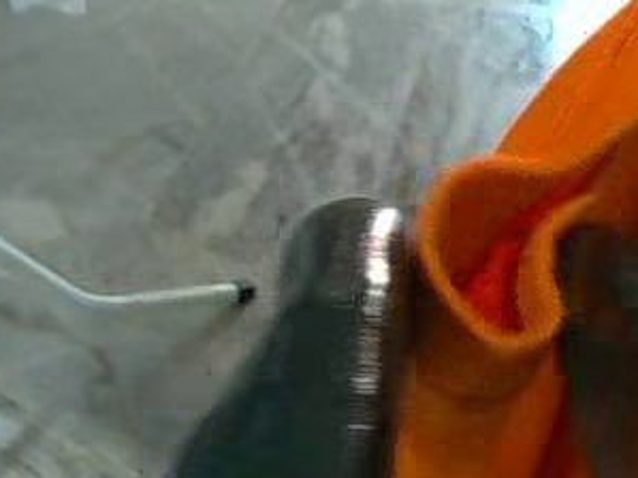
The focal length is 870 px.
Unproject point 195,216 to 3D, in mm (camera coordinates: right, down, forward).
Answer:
(-168, -32, 1240)

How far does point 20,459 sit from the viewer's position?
0.964m

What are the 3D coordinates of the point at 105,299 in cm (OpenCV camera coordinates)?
(-22.7, 6.5, 97.9)

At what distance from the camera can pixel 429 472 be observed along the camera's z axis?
0.333 feet

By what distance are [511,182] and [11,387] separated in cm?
102.2

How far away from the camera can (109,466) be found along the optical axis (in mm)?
956

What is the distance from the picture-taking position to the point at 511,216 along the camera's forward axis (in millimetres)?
91

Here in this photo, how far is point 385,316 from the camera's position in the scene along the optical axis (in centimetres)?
7.4

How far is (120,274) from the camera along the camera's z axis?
3.801ft

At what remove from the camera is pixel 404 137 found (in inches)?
54.57

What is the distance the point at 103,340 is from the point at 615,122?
102.8cm

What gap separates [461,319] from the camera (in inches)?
3.17

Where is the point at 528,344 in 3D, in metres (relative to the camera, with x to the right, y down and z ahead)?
(0.020, 0.010, 0.081)

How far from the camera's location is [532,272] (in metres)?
0.086
